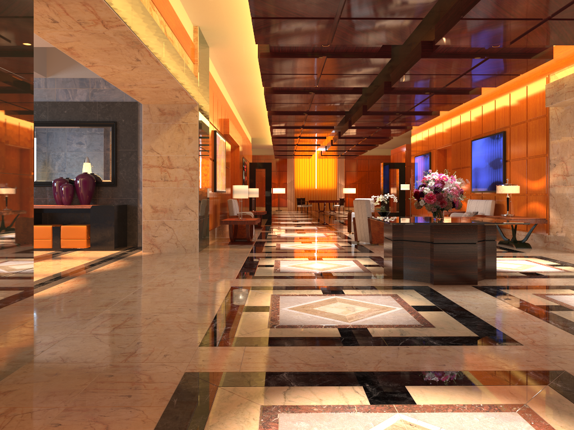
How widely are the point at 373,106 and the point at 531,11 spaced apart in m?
6.43

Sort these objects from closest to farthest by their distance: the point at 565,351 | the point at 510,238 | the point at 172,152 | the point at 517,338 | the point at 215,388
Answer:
the point at 215,388 < the point at 565,351 < the point at 517,338 < the point at 172,152 < the point at 510,238

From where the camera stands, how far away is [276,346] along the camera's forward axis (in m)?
3.48

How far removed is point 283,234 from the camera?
13.4 m

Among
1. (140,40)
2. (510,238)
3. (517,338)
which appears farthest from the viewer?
(510,238)

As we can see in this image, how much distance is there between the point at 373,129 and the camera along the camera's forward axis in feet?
54.9

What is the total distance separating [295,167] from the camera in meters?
33.4

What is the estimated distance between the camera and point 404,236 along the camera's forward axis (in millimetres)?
6228

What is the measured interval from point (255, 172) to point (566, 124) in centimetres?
1420

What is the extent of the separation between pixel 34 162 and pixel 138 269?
462cm

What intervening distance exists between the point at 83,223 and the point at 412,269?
23.0ft

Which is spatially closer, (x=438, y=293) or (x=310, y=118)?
(x=438, y=293)

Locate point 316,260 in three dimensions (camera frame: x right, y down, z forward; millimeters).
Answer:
(490, 1061, 8111)

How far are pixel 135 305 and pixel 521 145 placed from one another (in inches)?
369

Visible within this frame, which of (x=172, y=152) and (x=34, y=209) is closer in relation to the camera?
(x=172, y=152)

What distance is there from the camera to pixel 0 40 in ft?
9.31

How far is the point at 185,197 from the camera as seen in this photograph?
9.15m

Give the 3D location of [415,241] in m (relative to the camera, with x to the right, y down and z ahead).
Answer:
(1.59, 0.57, 6.15)

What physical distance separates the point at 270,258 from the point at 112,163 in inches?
163

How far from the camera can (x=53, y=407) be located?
249cm

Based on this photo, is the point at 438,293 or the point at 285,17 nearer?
the point at 438,293

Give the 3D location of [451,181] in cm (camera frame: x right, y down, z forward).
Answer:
(214, -18, 645)

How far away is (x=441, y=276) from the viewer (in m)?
5.85
